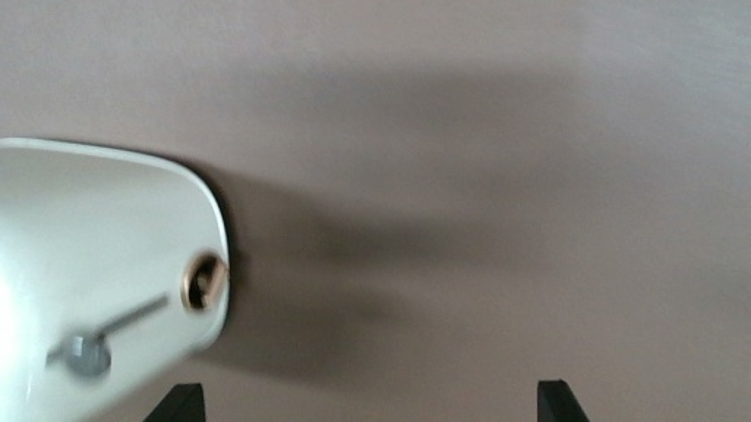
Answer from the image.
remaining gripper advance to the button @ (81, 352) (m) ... 0.11
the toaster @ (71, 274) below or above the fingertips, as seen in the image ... above
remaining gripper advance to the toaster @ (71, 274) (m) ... 0.12
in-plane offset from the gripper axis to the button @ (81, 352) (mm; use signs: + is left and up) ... (151, -42)
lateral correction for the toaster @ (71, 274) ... left
